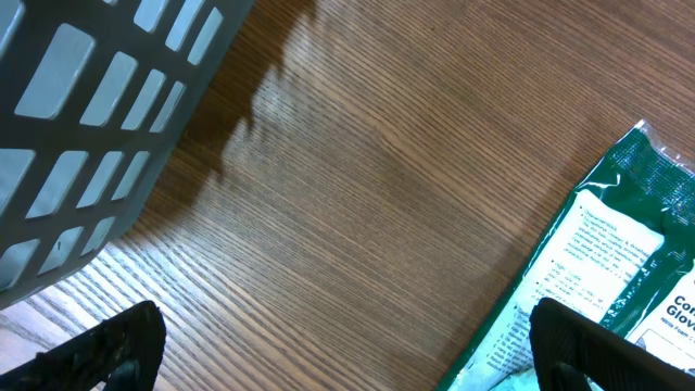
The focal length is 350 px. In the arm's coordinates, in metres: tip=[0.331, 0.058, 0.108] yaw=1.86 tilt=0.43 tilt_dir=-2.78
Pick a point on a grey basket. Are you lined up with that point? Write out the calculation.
Grey basket: pixel (98, 98)
Where the gripper would land: (354, 246)
Offset right in the picture ≈ -0.093 m
Offset up in the picture ≈ 0.068 m
Picture right, in the arm's axes = (cos(yaw), sin(yaw)) = (cos(1.86), sin(1.86)) = (-0.285, 0.958)
Picture up, in the arm's axes = (-sin(yaw), cos(yaw)) = (-0.958, -0.285)
Move = offset right * picture right + offset up * picture up = -0.093 * (-0.285, 0.958) + 0.068 * (-0.958, -0.285) = (-0.039, -0.108) m
Goal = tip + move = (0.331, 0.058) + (-0.039, -0.108) = (0.292, -0.050) m
Distance to move = sqrt((-0.039)^2 + (-0.108)^2) = 0.115 m
Lined up (within 0.02 m)? 0.115 >= 0.02, so no
